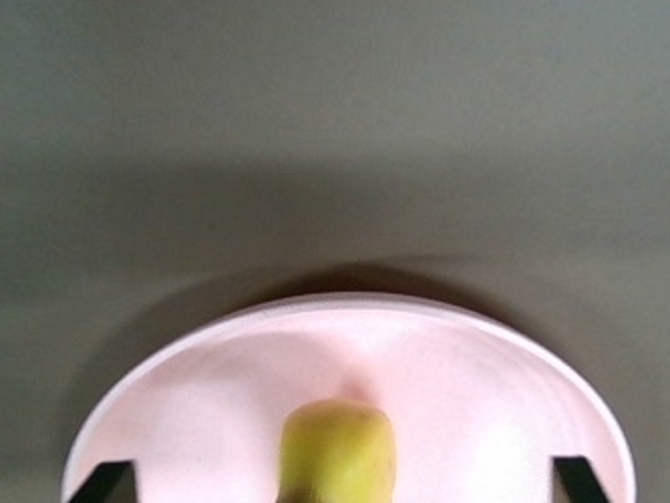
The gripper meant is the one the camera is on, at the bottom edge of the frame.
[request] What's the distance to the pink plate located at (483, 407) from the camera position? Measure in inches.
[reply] About 10.5 inches.
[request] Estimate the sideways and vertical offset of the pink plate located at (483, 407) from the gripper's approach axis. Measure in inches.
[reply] Right by 1.6 inches, down by 0.9 inches.
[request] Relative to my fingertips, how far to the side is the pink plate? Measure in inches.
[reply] Right by 1.6 inches.
